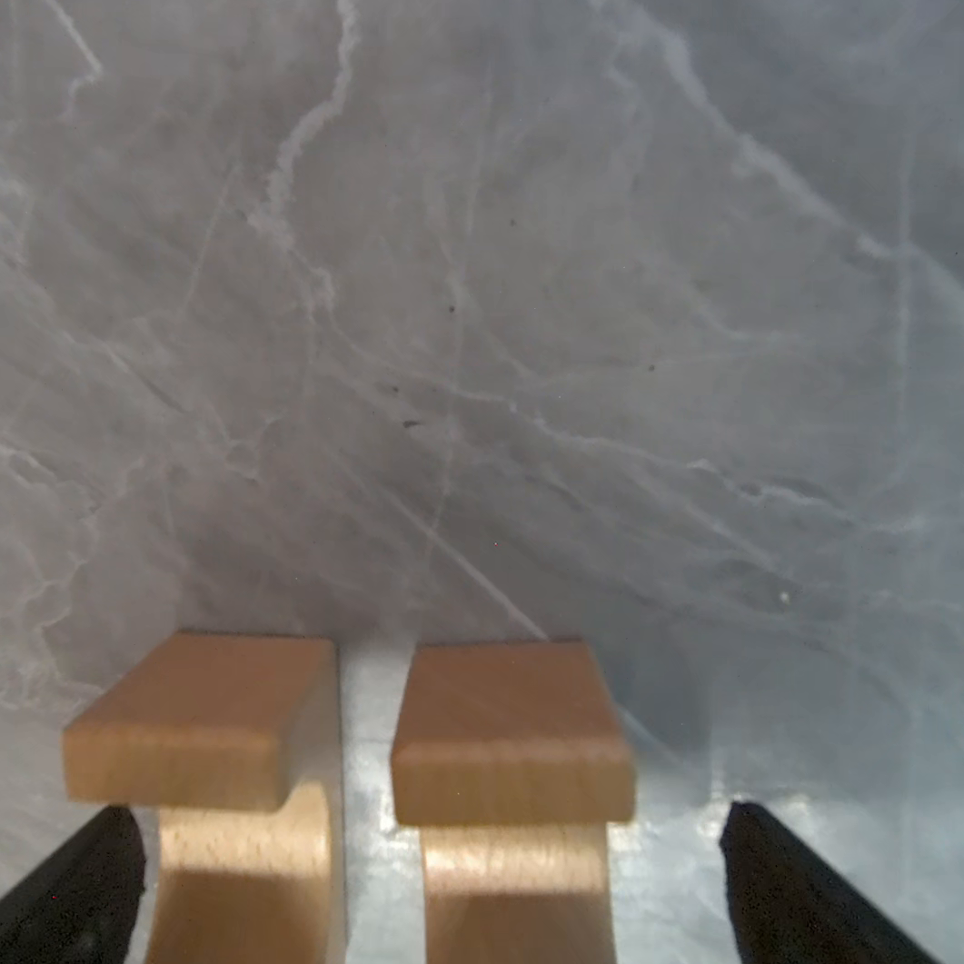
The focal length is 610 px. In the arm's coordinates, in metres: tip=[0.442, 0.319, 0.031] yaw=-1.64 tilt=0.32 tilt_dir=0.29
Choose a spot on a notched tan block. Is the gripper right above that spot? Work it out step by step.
Notched tan block: at (508, 751)
Where the gripper would land: (425, 825)
Offset right in the image ≈ 0.012 m
Offset up in the image ≈ 0.023 m
Image right, in the arm's axes = (cos(yaw), sin(yaw)) = (cos(-1.64), sin(-1.64)) = (-0.069, -0.998)
Image up, in the arm's axes = (-sin(yaw), cos(yaw)) = (0.998, -0.069)
Move = offset right × image right + offset up × image up = 0.012 × (-0.069, -0.998) + 0.023 × (0.998, -0.069) = (0.022, -0.014) m
Target = tip + move = (0.442, 0.319) + (0.022, -0.014) = (0.464, 0.305) m
Length of the move = √(0.022² + (-0.014)²) = 0.026 m
Lined up (within 0.02 m)? 0.026 ≥ 0.02, so no
